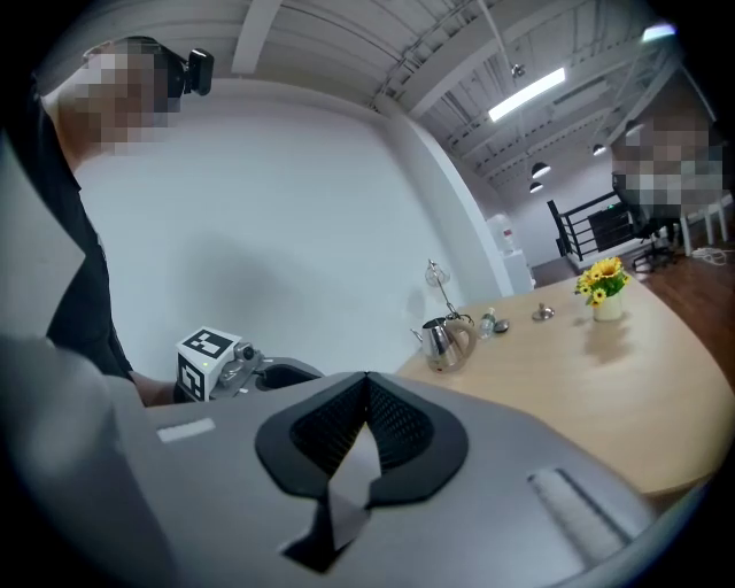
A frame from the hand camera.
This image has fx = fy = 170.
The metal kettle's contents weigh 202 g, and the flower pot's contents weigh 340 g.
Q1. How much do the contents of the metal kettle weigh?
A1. The contents of the metal kettle weigh 202 g.

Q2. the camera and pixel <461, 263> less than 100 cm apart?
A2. No.

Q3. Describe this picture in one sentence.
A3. A wide-angle view over a grey gripper shows a person in a dark shirt on the left and a light wooden table on the right holding a metal kettle, a small bottle and a pot of yellow flowers.

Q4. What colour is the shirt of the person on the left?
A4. The person's shirt is black.

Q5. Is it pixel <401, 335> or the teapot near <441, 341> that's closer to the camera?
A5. The teapot near <441, 341>.

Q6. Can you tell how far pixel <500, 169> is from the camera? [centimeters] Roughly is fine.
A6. ~341 cm.

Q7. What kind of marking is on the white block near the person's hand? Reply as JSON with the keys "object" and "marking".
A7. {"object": "white block", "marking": "black and white square marker patterns"}

